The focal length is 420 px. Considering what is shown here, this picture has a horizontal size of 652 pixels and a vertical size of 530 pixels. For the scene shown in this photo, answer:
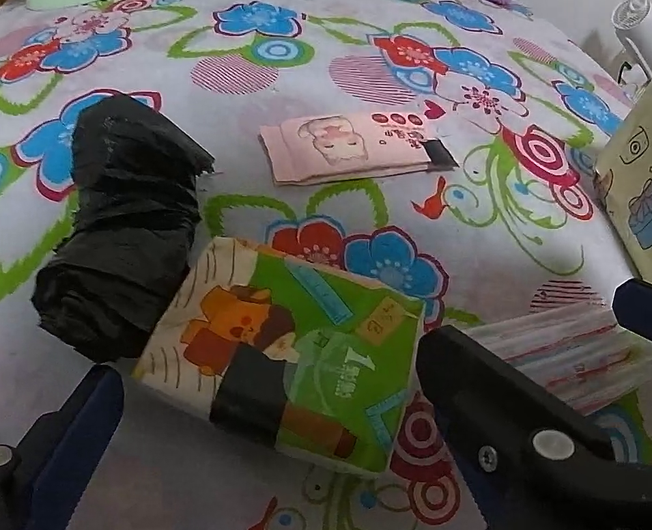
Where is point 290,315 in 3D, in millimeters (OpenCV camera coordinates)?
(-10, 14, 118)

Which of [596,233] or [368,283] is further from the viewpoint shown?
[596,233]

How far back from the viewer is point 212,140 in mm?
189

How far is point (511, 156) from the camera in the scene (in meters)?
0.216

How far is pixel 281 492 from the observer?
106 millimetres

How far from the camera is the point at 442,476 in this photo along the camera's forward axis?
11.4 cm

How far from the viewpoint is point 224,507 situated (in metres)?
0.101

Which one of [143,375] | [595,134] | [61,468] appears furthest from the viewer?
[595,134]

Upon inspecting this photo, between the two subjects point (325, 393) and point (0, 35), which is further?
point (0, 35)

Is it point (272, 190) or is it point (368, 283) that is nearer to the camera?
point (368, 283)

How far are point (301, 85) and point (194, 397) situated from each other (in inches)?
7.45

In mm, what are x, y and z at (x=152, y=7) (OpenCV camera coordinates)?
(-146, -227, 296)

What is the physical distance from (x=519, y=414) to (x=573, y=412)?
0.034 feet

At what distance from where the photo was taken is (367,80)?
0.241 m

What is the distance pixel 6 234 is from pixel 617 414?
0.265m

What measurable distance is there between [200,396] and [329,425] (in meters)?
0.033

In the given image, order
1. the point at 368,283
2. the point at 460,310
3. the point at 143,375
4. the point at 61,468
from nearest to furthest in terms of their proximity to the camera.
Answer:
the point at 61,468, the point at 143,375, the point at 368,283, the point at 460,310

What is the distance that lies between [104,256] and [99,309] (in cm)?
1.5

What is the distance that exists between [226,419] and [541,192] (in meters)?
0.189

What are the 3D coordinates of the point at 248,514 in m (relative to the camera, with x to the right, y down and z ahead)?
(-0.020, 0.070, 0.101)

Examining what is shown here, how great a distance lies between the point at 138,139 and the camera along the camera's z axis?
0.418 ft

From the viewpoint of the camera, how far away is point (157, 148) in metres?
0.131

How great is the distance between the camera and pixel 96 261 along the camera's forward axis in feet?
0.338
